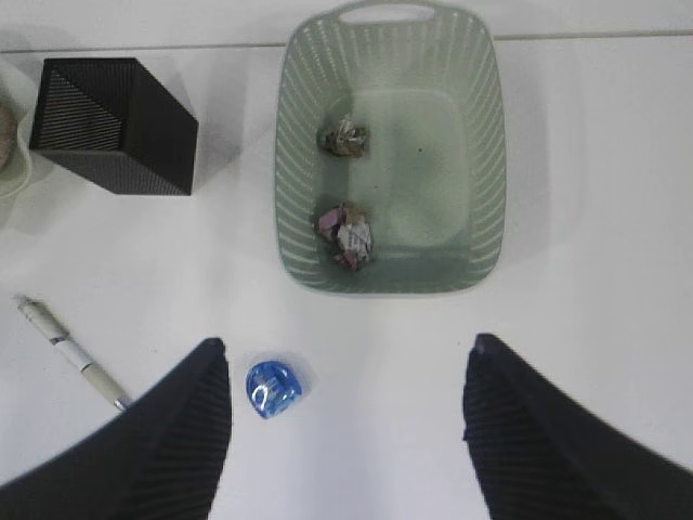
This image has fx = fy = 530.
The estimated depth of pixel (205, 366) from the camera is 0.100 m.
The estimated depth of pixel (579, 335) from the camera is 0.403 m.
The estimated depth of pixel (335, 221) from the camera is 0.421 m.
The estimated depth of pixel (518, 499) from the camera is 0.089 m.
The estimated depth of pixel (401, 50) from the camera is 0.425 m.
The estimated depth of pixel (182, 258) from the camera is 0.457 m.
